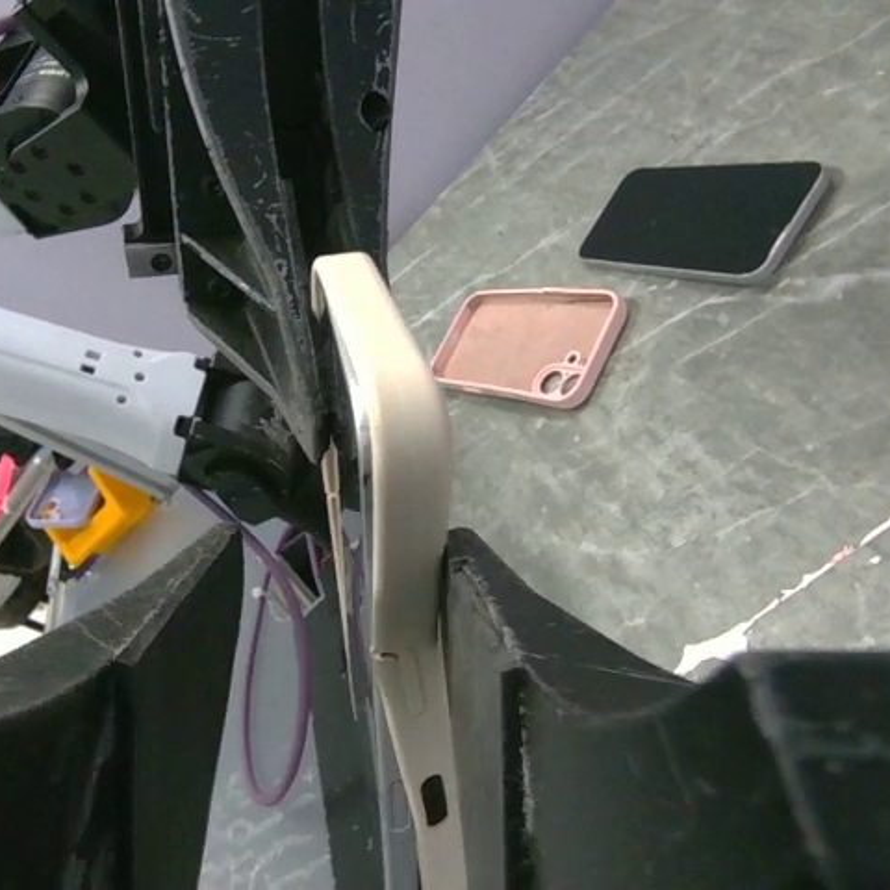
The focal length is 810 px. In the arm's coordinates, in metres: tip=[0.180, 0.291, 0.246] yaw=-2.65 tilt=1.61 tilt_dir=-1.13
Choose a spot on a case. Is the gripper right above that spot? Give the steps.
Case: at (403, 464)
Going straight down, the gripper lands at: (876, 832)
Gap right in the picture ≈ 0.030 m (measured parallel to the ground, though from here the point appears left of the landing spot)
Gap up in the picture ≈ -0.010 m (measured parallel to the ground, though from here the point appears above the landing spot)
Picture right, in the arm's axes = (cos(yaw), sin(yaw)) = (cos(-2.65), sin(-2.65)) = (-0.882, -0.472)
Picture up, in the arm's axes = (-sin(yaw), cos(yaw)) = (0.472, -0.882)
Move = gap right × picture right + gap up × picture up = 0.030 × (-0.882, -0.472) + (-0.010) × (0.472, -0.882) = (-0.031, -0.005) m
Target = tip + move = (0.180, 0.291) + (-0.031, -0.005) = (0.149, 0.286) m
Distance to move = √((-0.031)² + (-0.005)²) = 0.031 m
Lined up (within 0.02 m)? 0.031 ≥ 0.02, so no
